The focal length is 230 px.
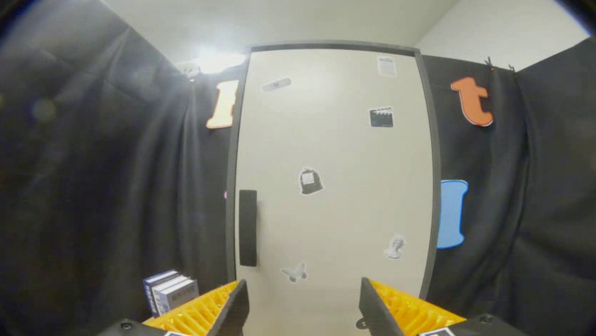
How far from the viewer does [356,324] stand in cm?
30.0

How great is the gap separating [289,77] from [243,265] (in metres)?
0.36

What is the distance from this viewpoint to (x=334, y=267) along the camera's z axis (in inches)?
12.69

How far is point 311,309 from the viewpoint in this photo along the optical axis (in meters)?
0.31

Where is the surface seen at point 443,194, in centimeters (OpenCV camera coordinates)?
(52.5, 9.9, 72.4)

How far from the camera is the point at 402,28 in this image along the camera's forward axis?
153.8 cm

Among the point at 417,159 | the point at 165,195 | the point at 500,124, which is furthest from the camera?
the point at 165,195

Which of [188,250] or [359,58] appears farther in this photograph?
[188,250]

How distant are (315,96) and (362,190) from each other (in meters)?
0.19

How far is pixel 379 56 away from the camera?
37.1 cm

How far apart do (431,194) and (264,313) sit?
35.8 centimetres

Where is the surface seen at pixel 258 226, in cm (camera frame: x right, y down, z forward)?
(-6.1, 10.2, 34.4)

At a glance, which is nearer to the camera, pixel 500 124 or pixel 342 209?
pixel 342 209

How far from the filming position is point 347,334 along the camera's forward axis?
0.978ft

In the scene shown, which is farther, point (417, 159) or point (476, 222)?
point (476, 222)

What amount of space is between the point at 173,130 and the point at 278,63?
78.5cm

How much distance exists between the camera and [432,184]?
0.33 meters

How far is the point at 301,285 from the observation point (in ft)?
1.06

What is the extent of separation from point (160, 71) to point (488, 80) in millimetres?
1424

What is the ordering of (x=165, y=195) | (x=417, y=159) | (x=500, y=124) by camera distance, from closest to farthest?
(x=417, y=159)
(x=500, y=124)
(x=165, y=195)

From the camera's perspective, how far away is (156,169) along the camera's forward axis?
86.4cm

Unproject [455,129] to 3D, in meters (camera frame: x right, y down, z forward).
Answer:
(0.586, -0.185, 0.728)

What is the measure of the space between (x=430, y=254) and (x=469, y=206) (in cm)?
55.6
